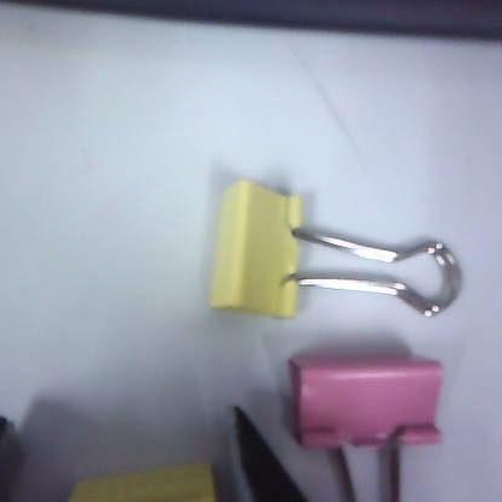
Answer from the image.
**Which side of the yellow clip seen at (257, 258) is the pink clip seen at (364, 400) on in the image, left or right?**
Right

**In the image, to move the pink clip seen at (364, 400) to the yellow clip seen at (257, 258), is the direction down or up?**
Up

